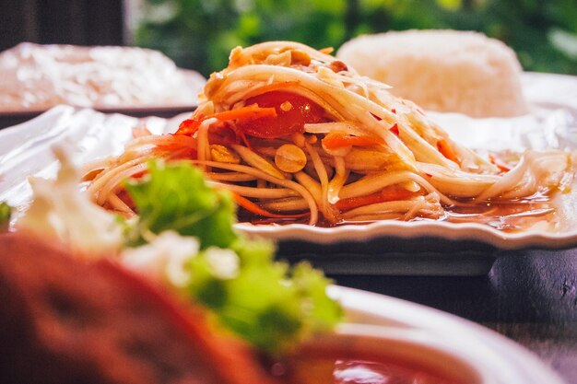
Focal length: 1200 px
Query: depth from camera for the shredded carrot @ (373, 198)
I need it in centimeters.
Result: 48.4cm
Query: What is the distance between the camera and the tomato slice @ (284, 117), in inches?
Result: 19.2in
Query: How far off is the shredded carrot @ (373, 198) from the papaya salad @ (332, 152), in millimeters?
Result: 25mm
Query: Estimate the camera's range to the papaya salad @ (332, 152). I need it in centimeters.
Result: 48.8cm
